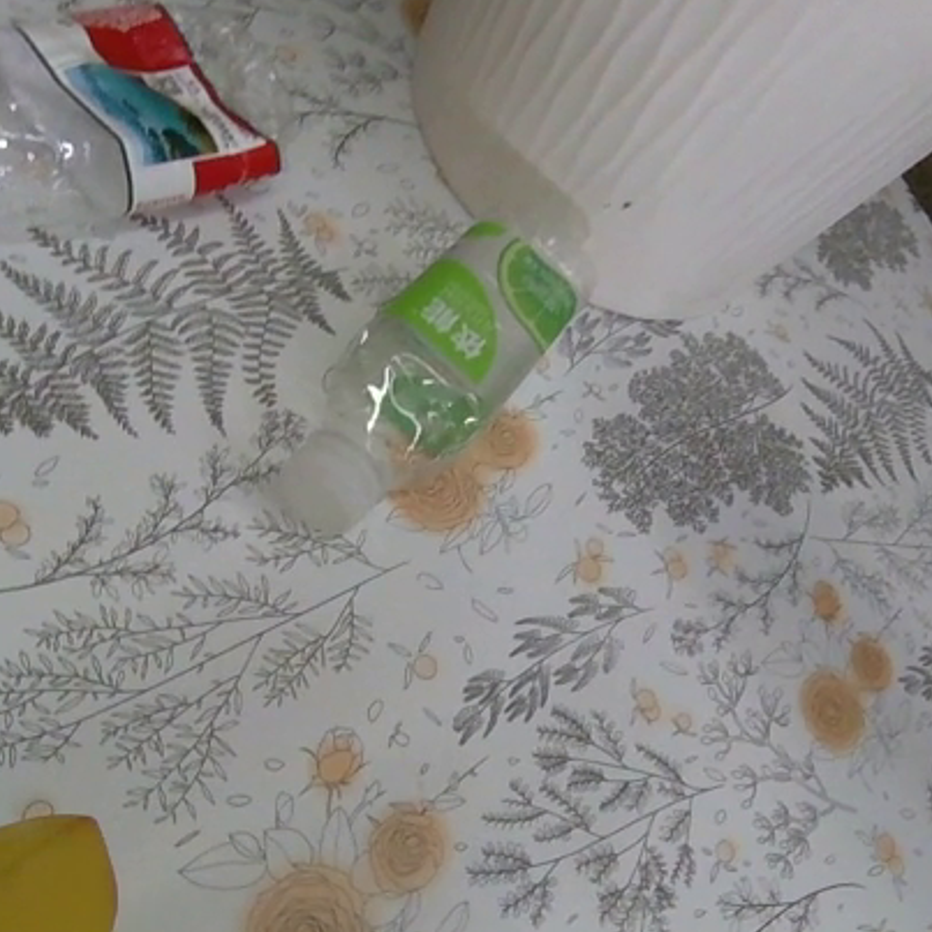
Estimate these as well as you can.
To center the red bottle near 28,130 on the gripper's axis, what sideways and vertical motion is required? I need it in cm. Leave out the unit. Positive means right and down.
(-18.0, -6.0)
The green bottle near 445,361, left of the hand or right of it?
left
